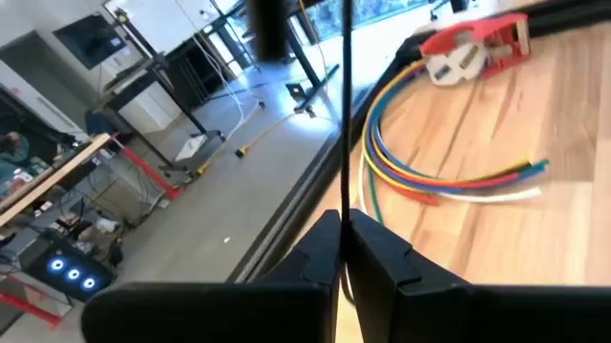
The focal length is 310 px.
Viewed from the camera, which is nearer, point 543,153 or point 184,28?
point 543,153

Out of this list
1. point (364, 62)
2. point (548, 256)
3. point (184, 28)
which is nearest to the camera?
point (548, 256)

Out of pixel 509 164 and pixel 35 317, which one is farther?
pixel 35 317

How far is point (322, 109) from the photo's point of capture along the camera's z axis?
8.821 feet

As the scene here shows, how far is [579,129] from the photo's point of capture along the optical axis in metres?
0.297

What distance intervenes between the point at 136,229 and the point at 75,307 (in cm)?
76.7

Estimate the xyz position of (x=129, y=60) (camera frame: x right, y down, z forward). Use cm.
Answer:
(-166.8, -106.4, 285.1)

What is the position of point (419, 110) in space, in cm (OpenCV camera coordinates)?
(16.5, -9.5, 45.5)

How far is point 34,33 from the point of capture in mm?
3847

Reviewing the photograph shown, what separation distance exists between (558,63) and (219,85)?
4.564 metres

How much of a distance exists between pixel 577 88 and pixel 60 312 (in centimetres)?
306.9

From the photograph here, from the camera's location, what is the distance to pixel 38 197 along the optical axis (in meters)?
2.237

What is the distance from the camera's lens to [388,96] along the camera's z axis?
0.509 m

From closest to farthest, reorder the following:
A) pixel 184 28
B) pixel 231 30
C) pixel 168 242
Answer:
1. pixel 168 242
2. pixel 184 28
3. pixel 231 30

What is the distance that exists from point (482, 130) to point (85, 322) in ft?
1.333

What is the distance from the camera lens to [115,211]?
9.849 feet

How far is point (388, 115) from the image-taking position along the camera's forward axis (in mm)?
486

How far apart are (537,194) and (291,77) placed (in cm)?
355.4

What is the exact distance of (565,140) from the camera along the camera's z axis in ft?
0.971

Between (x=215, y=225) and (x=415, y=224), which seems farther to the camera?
(x=215, y=225)

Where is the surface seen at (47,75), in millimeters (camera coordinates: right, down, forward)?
(-3425, -1297, 4005)

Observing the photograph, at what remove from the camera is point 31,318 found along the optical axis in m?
2.411

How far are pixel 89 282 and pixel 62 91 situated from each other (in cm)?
322.4
